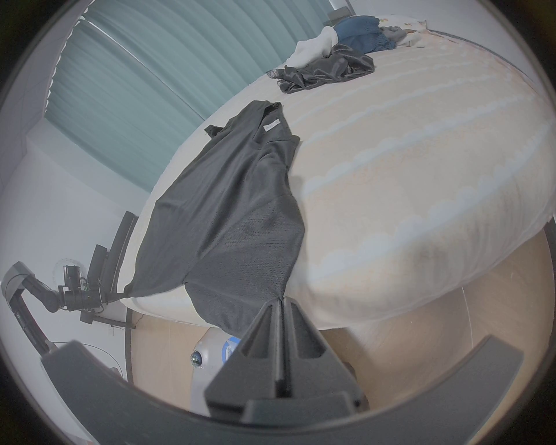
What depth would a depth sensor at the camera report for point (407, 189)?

Approx. 91 mm

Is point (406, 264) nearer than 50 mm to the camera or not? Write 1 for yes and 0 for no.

0

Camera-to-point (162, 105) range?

Approx. 1088 mm

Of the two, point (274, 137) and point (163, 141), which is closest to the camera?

Point (274, 137)

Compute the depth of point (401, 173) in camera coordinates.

Approx. 97 mm

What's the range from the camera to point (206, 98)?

Approx. 1168 mm

